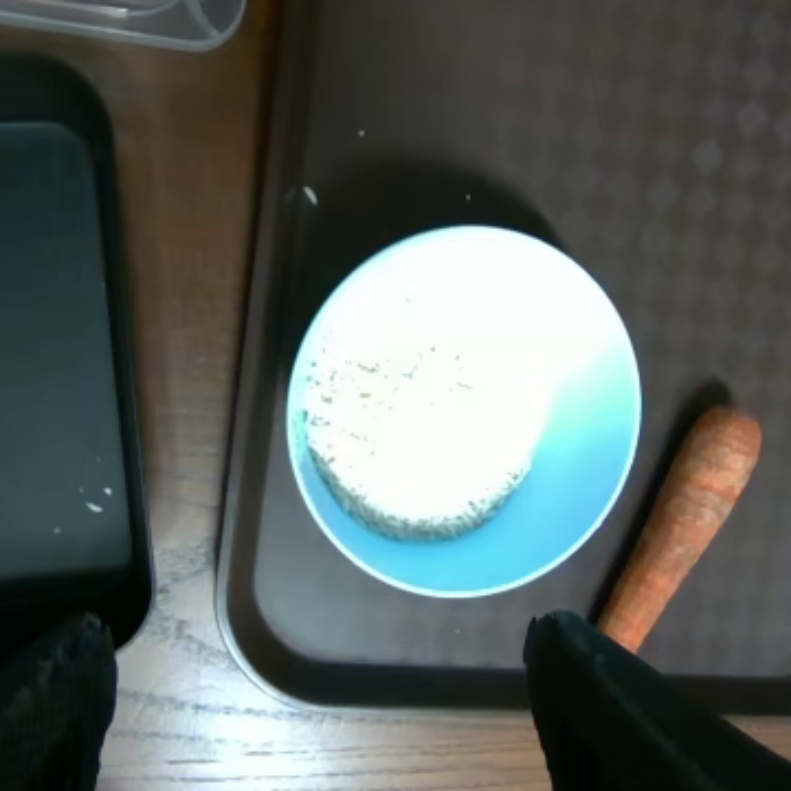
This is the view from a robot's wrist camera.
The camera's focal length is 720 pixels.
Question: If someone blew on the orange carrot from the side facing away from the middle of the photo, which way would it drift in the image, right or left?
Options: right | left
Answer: left

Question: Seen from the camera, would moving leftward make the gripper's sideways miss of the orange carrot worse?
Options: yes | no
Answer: yes

